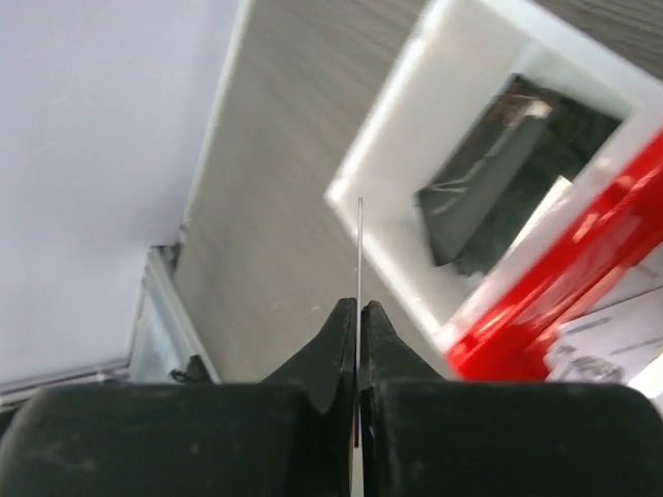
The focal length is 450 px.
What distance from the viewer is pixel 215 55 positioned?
0.594 meters

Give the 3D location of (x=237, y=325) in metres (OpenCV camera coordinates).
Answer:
(-0.110, 0.092, 0.542)

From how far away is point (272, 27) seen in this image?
44.5 centimetres

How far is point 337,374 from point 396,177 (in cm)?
20.7

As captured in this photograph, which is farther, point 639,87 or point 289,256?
point 289,256

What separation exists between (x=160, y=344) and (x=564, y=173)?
679 mm

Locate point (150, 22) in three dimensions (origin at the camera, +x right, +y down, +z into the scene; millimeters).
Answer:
(-206, -260, 530)

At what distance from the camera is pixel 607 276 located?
212 millimetres

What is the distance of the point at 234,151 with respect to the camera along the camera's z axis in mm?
520

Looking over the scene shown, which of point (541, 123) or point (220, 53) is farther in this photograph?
point (220, 53)

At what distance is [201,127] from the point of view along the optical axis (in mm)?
653

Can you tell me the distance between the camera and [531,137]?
237 mm

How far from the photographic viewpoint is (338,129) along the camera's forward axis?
14.98 inches

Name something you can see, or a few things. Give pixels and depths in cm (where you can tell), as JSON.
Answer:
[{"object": "thin credit card", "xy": [359, 244]}, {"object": "dark card", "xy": [492, 192], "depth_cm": 25.8}]

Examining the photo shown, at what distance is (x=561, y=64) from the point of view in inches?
8.91

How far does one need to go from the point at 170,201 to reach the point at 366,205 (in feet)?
1.674

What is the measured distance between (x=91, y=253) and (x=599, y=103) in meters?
0.700

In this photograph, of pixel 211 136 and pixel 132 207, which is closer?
pixel 211 136
